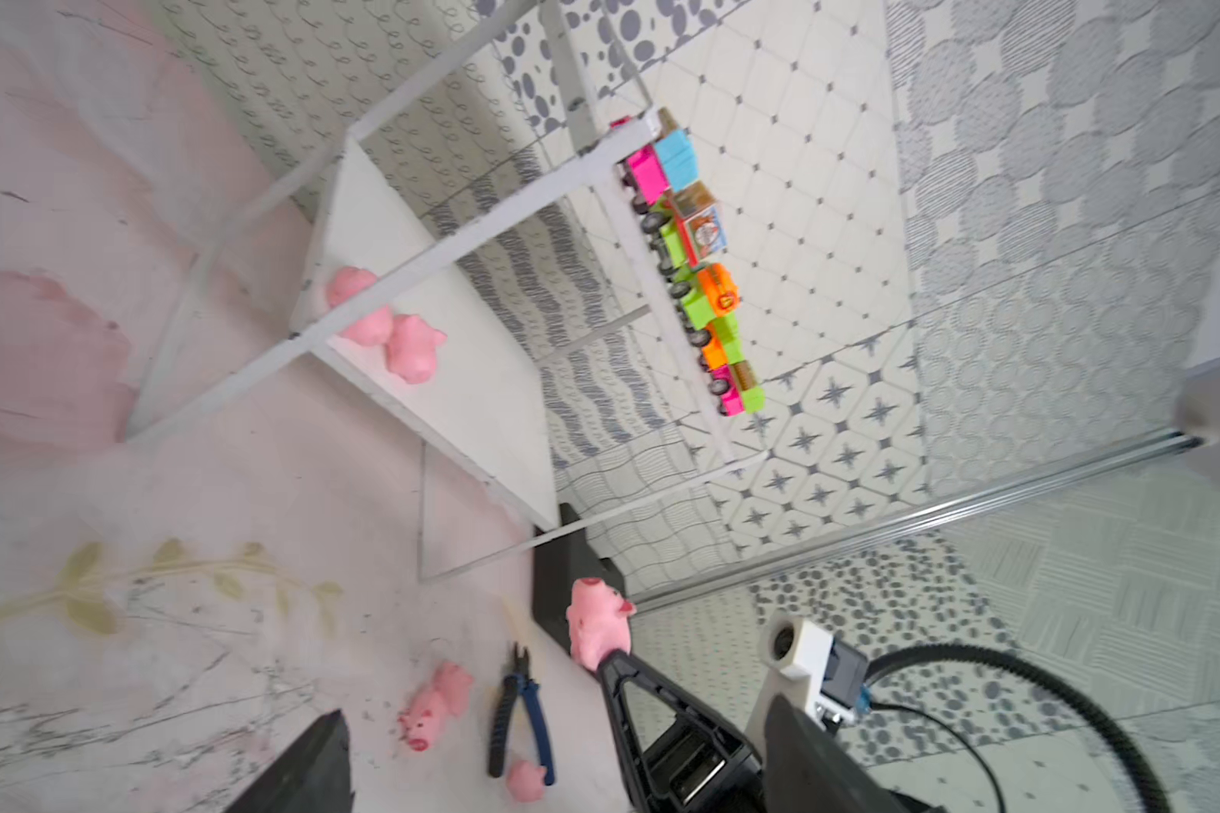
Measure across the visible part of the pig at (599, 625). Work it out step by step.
True span ≈ 3.3 cm
Edge pixels: (568, 621), (629, 629)
Apparent span = √((629 − 568)² + (629 − 621)²) = 62 px
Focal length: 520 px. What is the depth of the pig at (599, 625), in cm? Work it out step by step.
Distance from the camera = focal length × true span / apparent span = 520 × 3.3 / 62 = 27.7 cm
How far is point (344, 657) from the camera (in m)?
0.424
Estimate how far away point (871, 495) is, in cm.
90.8
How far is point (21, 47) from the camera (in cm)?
35.3
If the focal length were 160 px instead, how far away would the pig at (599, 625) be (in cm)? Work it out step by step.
Distance from the camera = focal length × true span / apparent span = 160 × 3.3 / 62 = 8.5 cm
